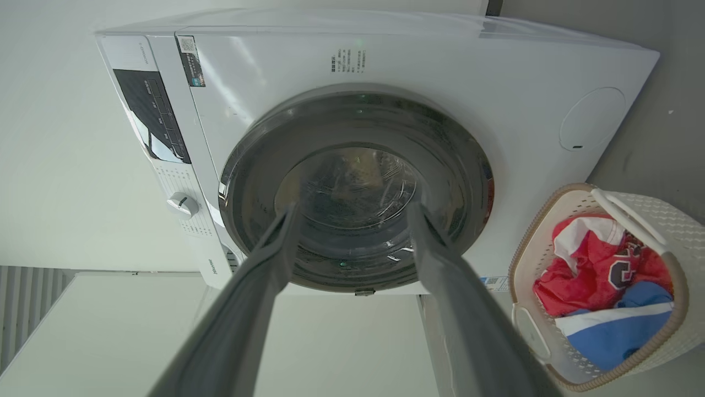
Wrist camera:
[request] What depth does the camera see the spot at column 574, row 349 at? Measure in inches. Roughly is fine.
[reply] About 18 in.
[request] What is the depth value of the spot at column 640, row 49? Measure in inches. Roughly is fine.
[reply] About 15 in.
[request] Need depth of the spot at column 152, row 54 from the camera. Measure in inches. Roughly is fine.
[reply] About 14 in.
[request] What's the z-distance of the spot at column 291, row 165 from the camera? Measure in inches. Roughly is fine.
[reply] About 17 in.
[request] What is the depth value of the spot at column 642, row 17? Measure in inches. Roughly is fine.
[reply] About 17 in.
